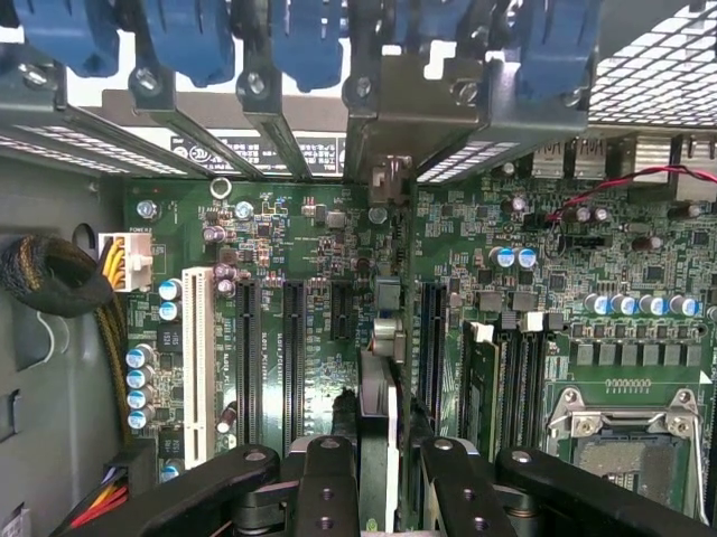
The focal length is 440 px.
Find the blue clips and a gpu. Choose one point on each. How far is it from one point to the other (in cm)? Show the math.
Blue clips: pixel (304, 38), depth ≈ 7.2 cm
Gpu: pixel (380, 386), depth ≈ 13.9 cm
Gap across the image ≈ 7.6 cm
Depth gap = 13.9 − 7.2 = 6.7 cm
Total distance = √(gap across the image² + depth gap²) = √(7.6² + 6.7²) = 10.1 cm
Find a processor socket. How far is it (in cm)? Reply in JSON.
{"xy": [622, 437], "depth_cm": 20.6}
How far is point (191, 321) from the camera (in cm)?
18.4
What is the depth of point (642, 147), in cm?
16.7
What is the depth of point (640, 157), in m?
0.168
